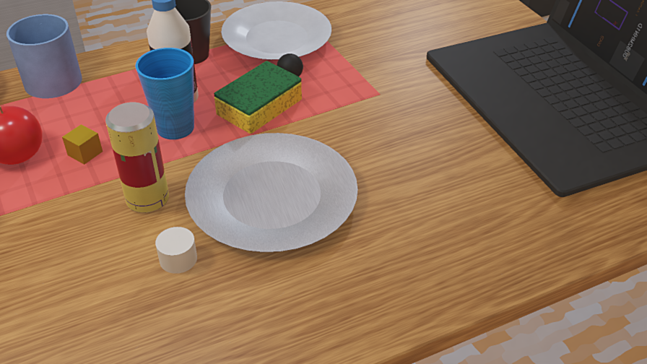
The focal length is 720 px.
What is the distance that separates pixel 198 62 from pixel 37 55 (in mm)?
235

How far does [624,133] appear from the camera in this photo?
3.216 feet

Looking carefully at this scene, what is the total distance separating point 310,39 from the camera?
45.72 inches

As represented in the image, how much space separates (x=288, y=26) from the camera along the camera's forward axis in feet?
3.92

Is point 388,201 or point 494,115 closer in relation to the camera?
point 388,201

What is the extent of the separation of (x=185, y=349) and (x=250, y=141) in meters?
0.32

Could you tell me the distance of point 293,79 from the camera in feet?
3.36

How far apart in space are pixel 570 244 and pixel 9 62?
1.89 metres

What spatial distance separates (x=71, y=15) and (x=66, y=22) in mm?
1251

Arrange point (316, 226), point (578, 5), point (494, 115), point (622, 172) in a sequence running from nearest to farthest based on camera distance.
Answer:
point (316, 226)
point (622, 172)
point (494, 115)
point (578, 5)

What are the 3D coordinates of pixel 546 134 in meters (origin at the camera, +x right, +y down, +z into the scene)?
(0.303, -0.064, 0.979)

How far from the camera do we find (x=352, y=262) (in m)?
0.83

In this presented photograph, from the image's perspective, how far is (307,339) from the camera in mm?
749

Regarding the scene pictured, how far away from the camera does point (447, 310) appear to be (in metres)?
0.78

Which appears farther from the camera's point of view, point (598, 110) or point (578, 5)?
point (578, 5)

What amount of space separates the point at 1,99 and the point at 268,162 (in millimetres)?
419

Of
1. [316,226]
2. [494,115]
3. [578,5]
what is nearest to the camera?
[316,226]

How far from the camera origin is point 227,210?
879mm

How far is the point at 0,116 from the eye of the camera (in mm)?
903

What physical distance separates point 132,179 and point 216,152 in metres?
0.14

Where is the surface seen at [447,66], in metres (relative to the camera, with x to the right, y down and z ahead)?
(0.188, -0.175, 1.097)

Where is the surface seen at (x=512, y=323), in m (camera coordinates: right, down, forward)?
(0.430, 0.322, 1.644)
